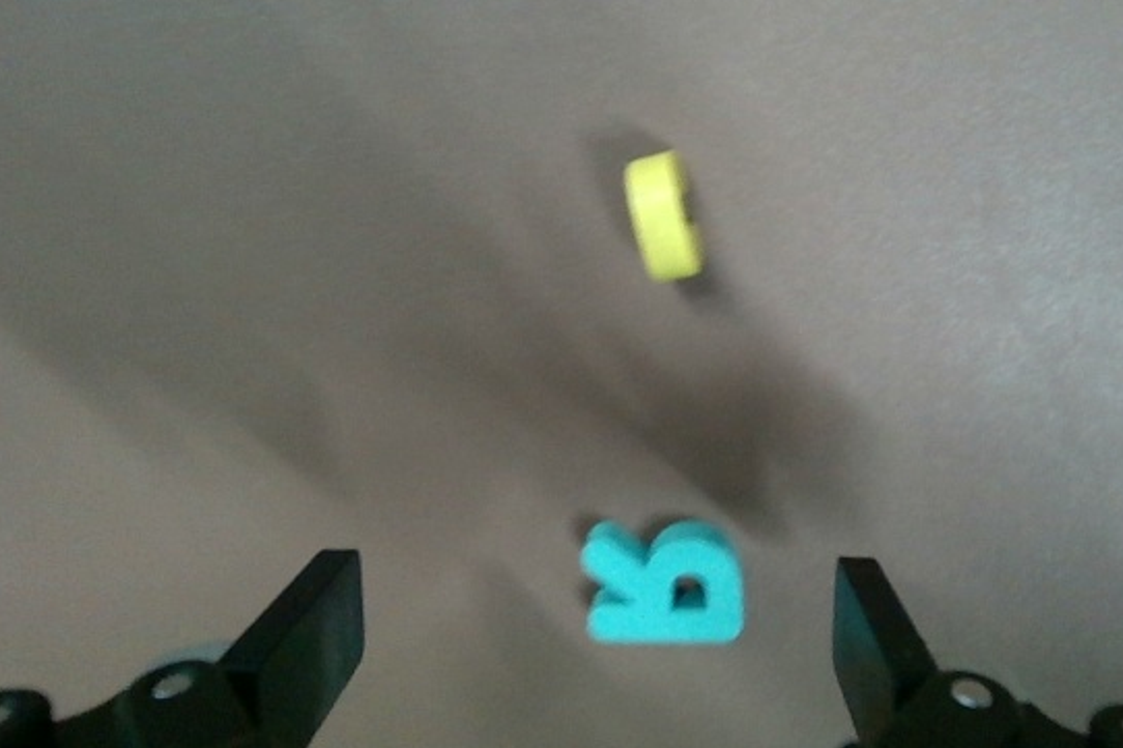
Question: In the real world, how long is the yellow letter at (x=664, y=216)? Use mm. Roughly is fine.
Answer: It comes to about 23 millimeters.

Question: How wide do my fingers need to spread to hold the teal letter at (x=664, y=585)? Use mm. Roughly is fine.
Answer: 32 millimeters or so.

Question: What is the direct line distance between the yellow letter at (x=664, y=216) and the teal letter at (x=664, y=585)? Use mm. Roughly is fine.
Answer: About 83 millimeters apart.

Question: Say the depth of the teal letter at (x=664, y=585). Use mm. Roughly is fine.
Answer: It's about 174 millimeters away.

